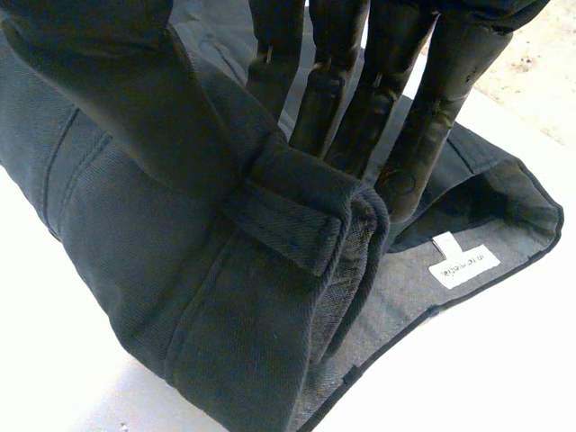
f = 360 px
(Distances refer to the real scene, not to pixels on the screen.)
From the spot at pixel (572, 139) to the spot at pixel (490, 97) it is 15 centimeters.
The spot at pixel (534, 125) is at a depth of 61 centimeters.
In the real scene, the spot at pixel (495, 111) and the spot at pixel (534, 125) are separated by 8 centimeters, point to point.
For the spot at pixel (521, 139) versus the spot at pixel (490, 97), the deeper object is the spot at pixel (490, 97).
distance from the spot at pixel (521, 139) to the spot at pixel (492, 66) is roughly 17 centimeters
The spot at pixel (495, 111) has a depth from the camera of 60 centimeters.
